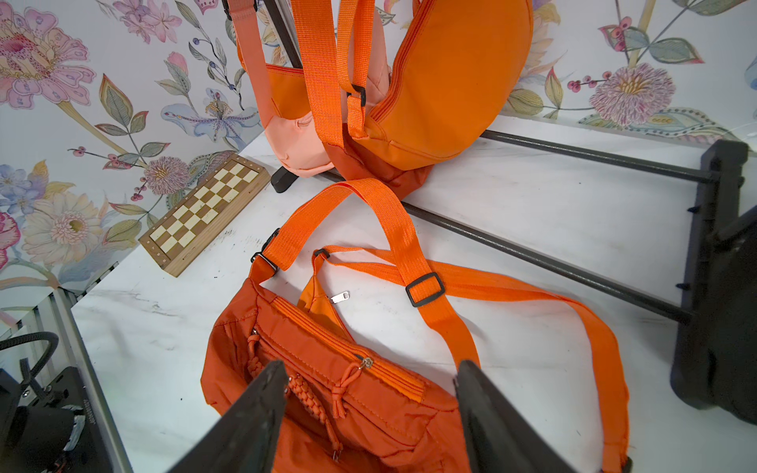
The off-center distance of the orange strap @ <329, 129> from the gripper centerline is 0.05 m left.
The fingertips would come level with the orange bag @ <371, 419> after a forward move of 0.09 m.
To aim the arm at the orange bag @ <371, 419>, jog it 0.00 m right and 0.18 m down.
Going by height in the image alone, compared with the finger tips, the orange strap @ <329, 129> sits higher.
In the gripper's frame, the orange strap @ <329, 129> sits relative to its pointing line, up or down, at 0.05 m up.
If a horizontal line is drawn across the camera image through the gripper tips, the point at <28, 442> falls below it.
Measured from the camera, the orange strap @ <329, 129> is 0.29 m away.
